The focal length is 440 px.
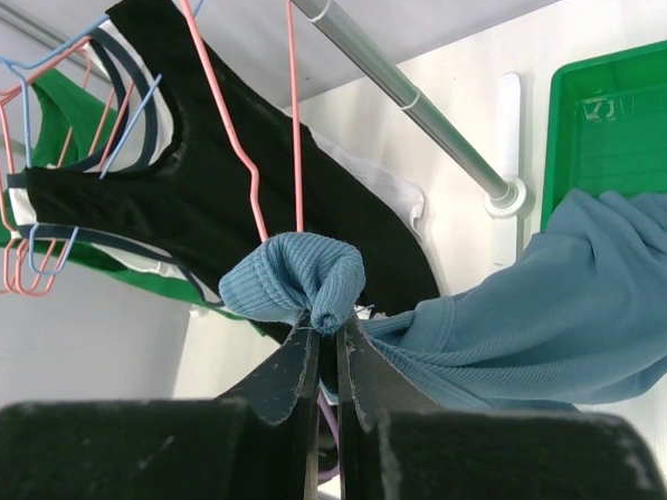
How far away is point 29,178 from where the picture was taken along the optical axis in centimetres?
45.4

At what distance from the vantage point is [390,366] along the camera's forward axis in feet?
0.299

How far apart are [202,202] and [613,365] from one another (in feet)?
1.504

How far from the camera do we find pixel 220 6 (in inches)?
28.42

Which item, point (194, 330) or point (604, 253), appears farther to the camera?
point (194, 330)

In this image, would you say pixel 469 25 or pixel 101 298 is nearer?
pixel 469 25

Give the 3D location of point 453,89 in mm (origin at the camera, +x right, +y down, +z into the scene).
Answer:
(188, -253, 684)

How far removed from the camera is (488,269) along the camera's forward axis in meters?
0.558

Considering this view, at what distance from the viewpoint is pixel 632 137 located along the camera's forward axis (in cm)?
49.7

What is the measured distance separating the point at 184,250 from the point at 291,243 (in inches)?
18.51

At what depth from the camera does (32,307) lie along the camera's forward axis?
0.765 metres

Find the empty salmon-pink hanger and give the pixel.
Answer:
(294, 125)

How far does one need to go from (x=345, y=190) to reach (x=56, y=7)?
63.5 cm

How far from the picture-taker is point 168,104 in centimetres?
50.5

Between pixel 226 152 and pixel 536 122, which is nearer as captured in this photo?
pixel 226 152

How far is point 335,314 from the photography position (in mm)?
117

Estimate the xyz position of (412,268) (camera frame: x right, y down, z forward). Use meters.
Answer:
(0.109, 0.026, 0.603)

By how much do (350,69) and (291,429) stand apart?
33.91 inches
